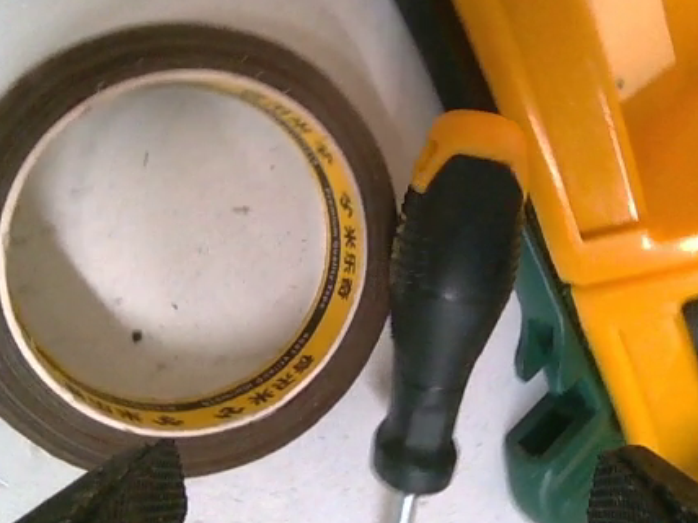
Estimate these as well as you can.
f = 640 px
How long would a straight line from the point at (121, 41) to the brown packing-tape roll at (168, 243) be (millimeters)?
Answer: Roughly 49 millimeters.
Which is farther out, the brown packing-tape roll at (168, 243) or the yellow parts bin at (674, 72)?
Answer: Probably the yellow parts bin.
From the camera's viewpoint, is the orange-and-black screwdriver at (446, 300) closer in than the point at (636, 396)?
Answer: yep
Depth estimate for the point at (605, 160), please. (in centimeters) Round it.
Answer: I'd say 16 centimeters.
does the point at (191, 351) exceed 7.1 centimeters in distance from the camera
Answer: yep
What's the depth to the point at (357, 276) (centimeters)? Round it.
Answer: About 16 centimeters.
